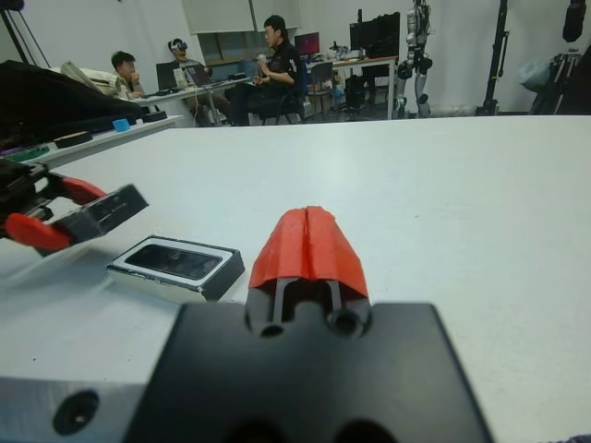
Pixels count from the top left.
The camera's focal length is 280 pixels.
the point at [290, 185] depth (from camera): 39 cm
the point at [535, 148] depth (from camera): 39 cm
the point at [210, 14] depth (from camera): 314 cm
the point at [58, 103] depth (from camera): 95 cm
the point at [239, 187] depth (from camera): 40 cm
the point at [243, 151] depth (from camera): 56 cm
